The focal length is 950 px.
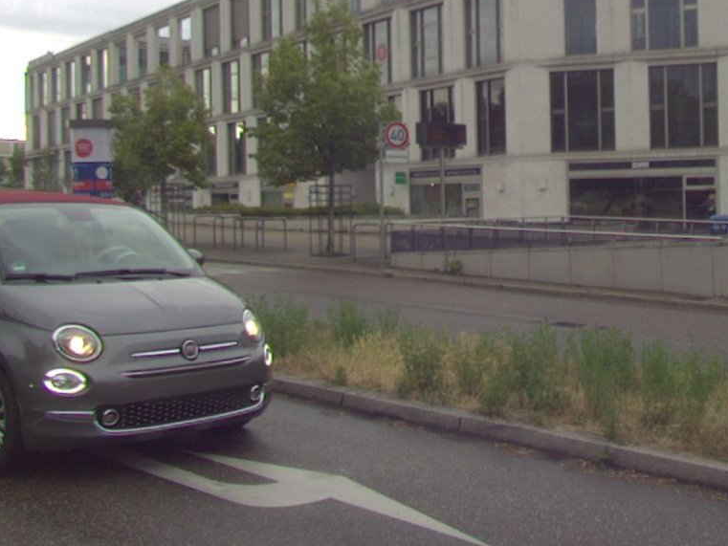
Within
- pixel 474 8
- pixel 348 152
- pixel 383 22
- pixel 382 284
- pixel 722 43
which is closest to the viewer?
pixel 382 284

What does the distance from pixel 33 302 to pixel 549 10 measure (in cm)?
3646

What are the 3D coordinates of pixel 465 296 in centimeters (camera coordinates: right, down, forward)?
(186, 42, 1733)

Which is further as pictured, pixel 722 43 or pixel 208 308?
pixel 722 43

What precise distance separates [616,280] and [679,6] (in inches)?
949

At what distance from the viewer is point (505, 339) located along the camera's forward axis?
11608mm

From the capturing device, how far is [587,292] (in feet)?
55.7

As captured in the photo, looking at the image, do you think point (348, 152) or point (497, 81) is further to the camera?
point (497, 81)

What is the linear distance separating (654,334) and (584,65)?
1117 inches

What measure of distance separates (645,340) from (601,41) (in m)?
29.1

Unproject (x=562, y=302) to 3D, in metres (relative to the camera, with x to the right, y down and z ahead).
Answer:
(3.42, 0.50, 16.24)

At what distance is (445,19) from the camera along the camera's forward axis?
43.6 metres

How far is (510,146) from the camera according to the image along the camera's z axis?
40.4m

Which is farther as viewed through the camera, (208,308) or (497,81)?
(497,81)

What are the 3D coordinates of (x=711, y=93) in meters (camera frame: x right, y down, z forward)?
(14.00, -6.99, 36.72)

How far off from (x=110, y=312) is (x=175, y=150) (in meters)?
24.7

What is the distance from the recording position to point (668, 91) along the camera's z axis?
123 ft

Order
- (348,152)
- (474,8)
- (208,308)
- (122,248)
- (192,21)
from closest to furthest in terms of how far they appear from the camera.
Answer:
(208,308) → (122,248) → (348,152) → (474,8) → (192,21)

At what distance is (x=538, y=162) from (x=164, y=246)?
34157 millimetres

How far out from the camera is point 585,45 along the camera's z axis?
4170 centimetres

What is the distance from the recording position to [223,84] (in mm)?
64067

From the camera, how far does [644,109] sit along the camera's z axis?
1477 inches

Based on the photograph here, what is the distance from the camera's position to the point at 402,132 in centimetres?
2135
